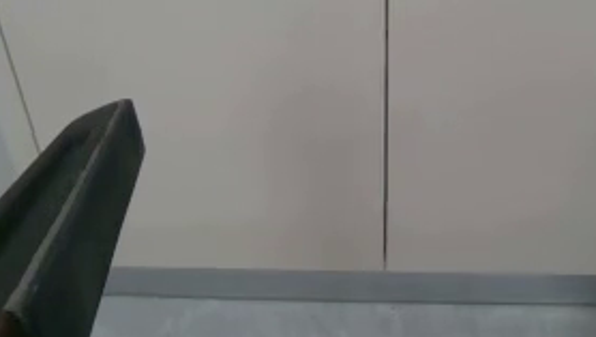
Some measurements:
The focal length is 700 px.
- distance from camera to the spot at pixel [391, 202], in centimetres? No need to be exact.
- I'd say 83 centimetres.
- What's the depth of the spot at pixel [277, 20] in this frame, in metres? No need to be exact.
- It's roughly 0.70 metres from the lens.
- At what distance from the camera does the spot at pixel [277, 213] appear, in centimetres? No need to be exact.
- Maybe 86 centimetres.
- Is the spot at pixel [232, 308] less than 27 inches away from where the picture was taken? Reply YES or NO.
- NO
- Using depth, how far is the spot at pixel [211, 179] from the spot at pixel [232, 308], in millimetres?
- approx 254 millimetres
